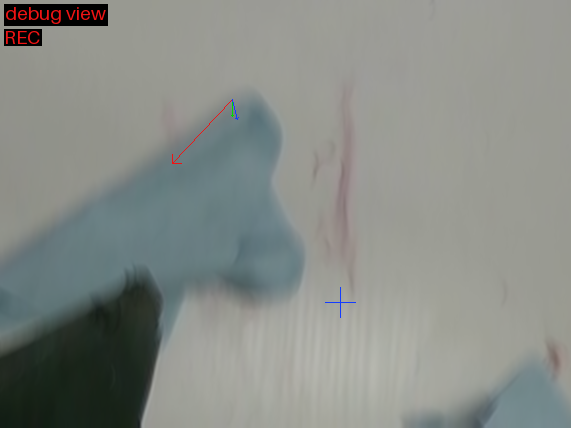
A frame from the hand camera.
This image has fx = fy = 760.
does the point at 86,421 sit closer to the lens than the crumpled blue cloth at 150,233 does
yes

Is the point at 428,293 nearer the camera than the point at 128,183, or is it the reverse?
the point at 128,183

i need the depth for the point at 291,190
~37.2 cm

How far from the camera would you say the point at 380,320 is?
~37.6 cm

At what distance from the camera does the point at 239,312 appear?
~34.6 cm

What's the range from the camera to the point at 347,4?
~41.3 cm

